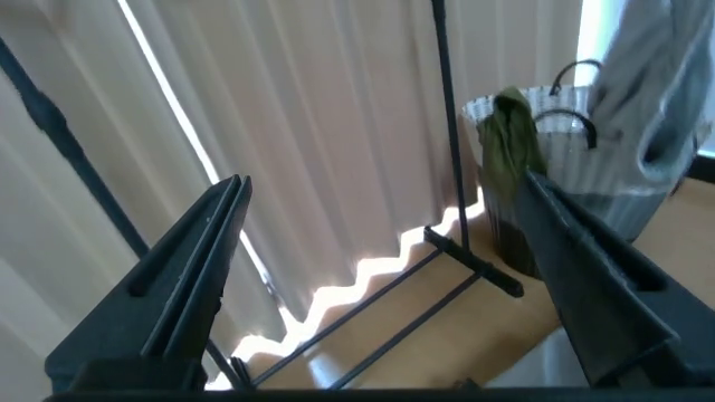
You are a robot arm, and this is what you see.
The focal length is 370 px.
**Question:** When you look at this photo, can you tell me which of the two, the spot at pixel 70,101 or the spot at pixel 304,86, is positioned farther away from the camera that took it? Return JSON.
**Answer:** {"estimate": "spot at pixel 304,86"}

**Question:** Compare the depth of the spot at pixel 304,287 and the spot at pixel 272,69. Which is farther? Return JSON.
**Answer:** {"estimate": "spot at pixel 304,287"}

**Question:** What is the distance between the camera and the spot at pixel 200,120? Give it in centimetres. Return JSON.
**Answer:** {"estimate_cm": 73.8}

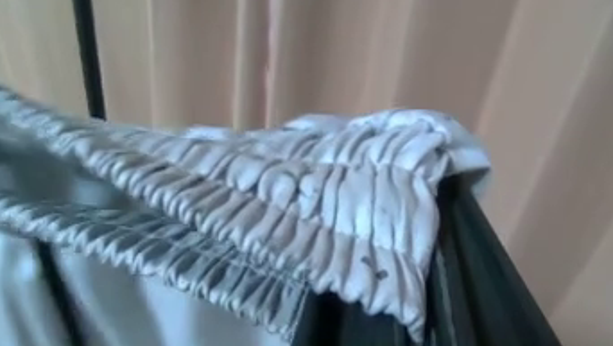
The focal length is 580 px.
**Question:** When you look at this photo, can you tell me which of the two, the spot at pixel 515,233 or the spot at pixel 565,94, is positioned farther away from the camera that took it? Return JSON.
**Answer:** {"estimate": "spot at pixel 515,233"}

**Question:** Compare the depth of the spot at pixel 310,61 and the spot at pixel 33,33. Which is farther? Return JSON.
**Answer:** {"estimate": "spot at pixel 33,33"}

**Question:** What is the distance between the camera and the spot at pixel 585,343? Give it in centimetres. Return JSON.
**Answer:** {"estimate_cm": 76.6}

